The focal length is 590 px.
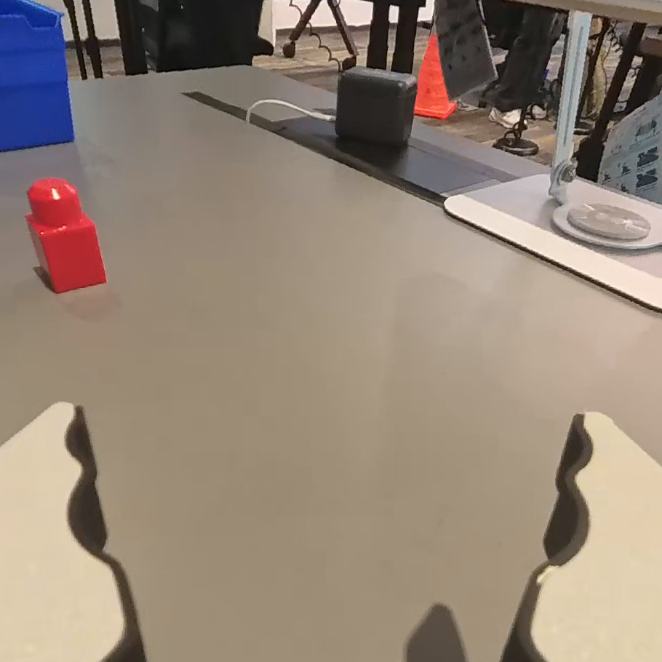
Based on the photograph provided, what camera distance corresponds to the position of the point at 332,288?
39.2 centimetres

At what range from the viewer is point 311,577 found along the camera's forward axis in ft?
0.661

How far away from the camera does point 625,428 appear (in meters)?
0.284

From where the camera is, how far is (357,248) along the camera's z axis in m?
0.446

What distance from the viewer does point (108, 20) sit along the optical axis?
200.07 inches

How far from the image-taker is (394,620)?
0.188 meters

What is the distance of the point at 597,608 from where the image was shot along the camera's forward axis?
0.231 feet

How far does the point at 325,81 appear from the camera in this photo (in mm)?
4641
